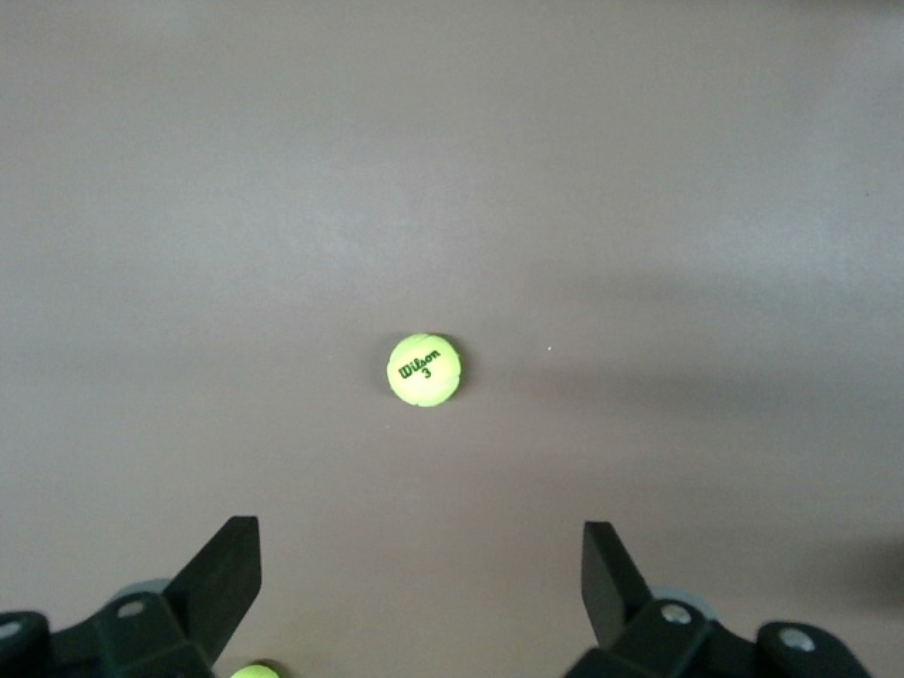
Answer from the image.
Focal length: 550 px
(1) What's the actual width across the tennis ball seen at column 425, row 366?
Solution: About 6.6 cm
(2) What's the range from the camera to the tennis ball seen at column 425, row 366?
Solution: About 49.3 cm
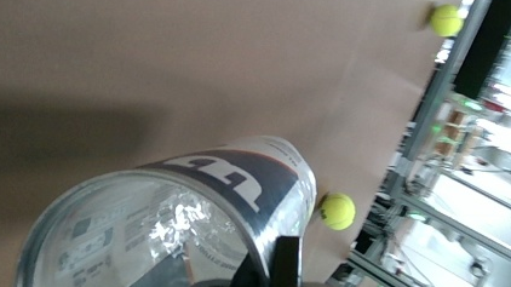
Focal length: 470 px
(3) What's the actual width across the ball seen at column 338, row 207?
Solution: About 6.6 cm
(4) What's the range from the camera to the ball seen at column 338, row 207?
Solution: About 88.0 cm
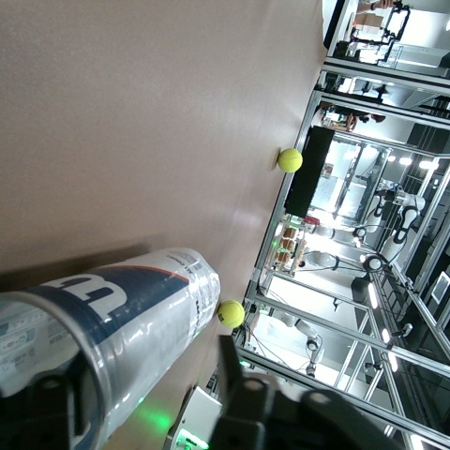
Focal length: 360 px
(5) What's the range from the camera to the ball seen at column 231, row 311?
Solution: About 89.1 cm
